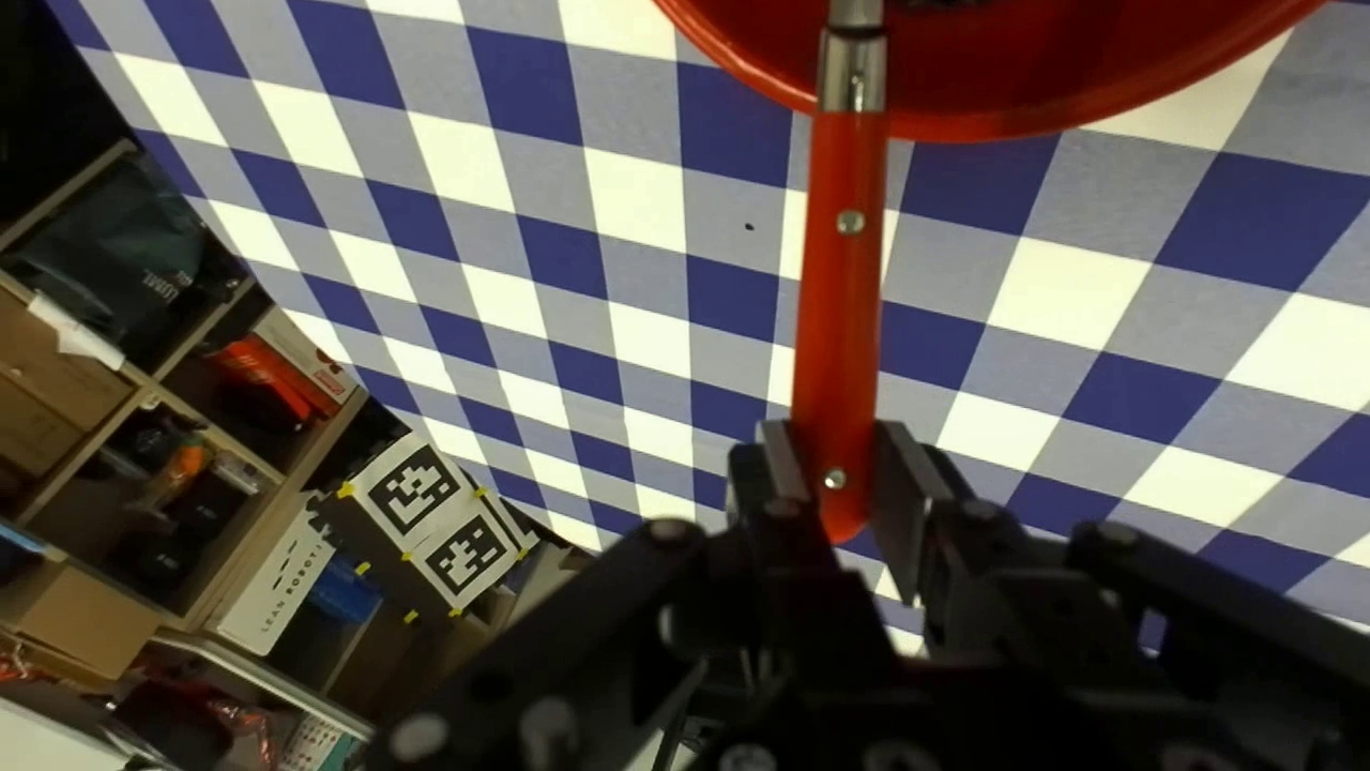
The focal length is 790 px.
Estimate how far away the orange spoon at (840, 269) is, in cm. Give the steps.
Actual span ≈ 1.6 cm
Opposite edges: (801, 268), (880, 272)
Span in the image = √((880 - 801)² + (272 - 268)²) = 79 px
Distance = focal length · actual span / span in the image = 790 · 1.6 / 79 = 16.0 cm
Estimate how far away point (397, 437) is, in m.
1.81
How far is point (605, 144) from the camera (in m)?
0.30
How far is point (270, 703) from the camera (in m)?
1.89
